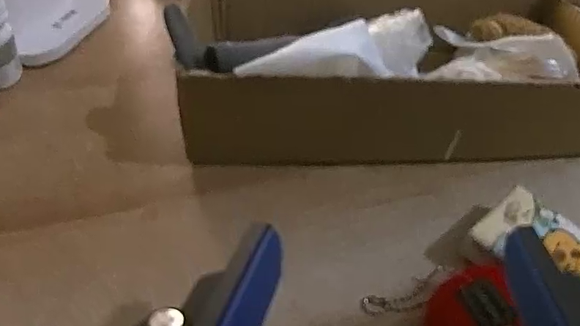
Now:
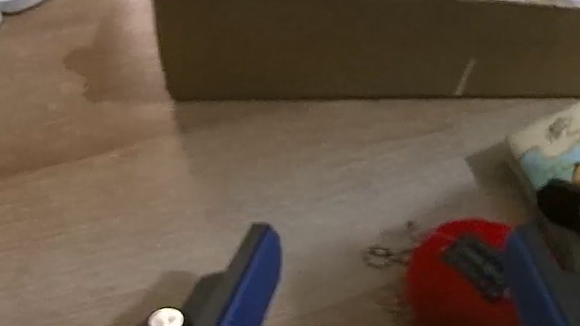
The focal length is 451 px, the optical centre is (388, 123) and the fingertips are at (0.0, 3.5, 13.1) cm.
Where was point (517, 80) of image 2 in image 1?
[500, 146]
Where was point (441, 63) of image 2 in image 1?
[430, 133]
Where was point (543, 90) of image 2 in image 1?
[525, 153]
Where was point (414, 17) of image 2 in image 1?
[407, 97]
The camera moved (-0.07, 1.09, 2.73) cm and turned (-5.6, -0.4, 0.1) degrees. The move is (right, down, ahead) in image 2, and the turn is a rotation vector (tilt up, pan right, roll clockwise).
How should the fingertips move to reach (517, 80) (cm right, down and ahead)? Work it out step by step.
Match in image 1: (500, 146)
Lens distortion: too large to triangulate
Depth ≈ 22.9 cm
Right of the camera ≈ 6.8 cm
Down from the camera ≈ -2.3 cm
From the fingertips = (right, down, depth) − fingertips = (6.8, -2.3, 22.9) − (0.0, 3.5, 13.1) = (6.8, -5.8, 9.8) cm
Would closing now pinch that exact spot? no
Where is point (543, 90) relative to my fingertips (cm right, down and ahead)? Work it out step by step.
Match in image 1: (525, 153)
Lens distortion: too large to triangulate
Depth ≈ 24.2 cm
Right of the camera ≈ 8.7 cm
Down from the camera ≈ -1.8 cm
From the fingertips = (right, down, depth) − fingertips = (8.7, -1.8, 24.2) − (0.0, 3.5, 13.1) = (8.7, -5.3, 11.1) cm
Would closing now pinch that exact spot? no
